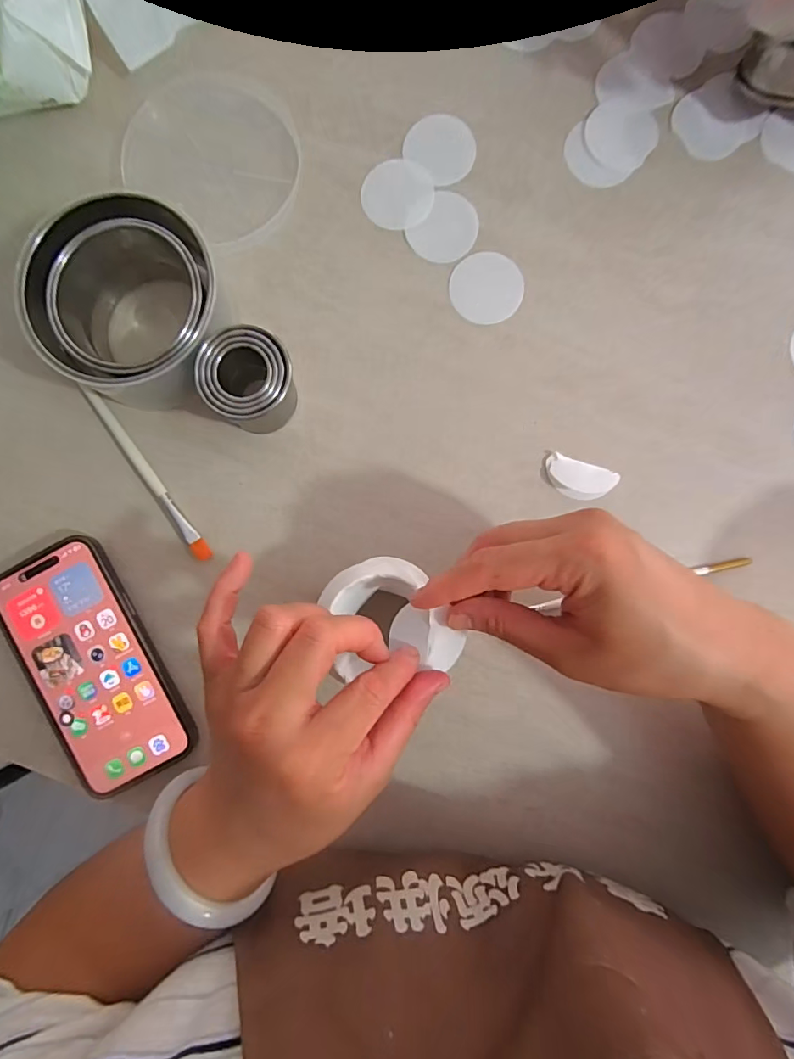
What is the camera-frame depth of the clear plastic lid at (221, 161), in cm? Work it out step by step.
Edge pixels: (142, 104), (289, 205)
Actual size across the line of sight ~ 12.3 cm
Size in the image = sqrt((289 - 142)**2 + (205 - 104)**2) = 178 px
Focal length ~ 480 px
Distance from the camera = focal length * actual size / size in the image = 480 * 12.3 / 178 = 33.2 cm
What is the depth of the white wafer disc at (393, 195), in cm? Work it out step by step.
Edge pixels: (360, 195), (434, 195)
Actual size across the line of sight ~ 5.1 cm
Size in the image = 434 - 360 = 74 px
Distance from the camera = focal length * actual size / size in the image = 480 * 5.1 / 74 = 33.1 cm
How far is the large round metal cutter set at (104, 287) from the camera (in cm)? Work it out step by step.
Edge pixels: (123, 193), (123, 404)
Actual size across the line of sight ~ 13.2 cm
Size in the image = 404 - 193 = 211 px
Distance from the camera = focal length * actual size / size in the image = 480 * 13.2 / 211 = 30.0 cm
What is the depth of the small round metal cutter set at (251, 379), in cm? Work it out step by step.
Edge pixels: (246, 324), (246, 431)
Actual size across the line of sight ~ 6.7 cm
Size in the image = 431 - 324 = 107 px
Distance from the camera = focal length * actual size / size in the image = 480 * 6.7 / 107 = 30.1 cm
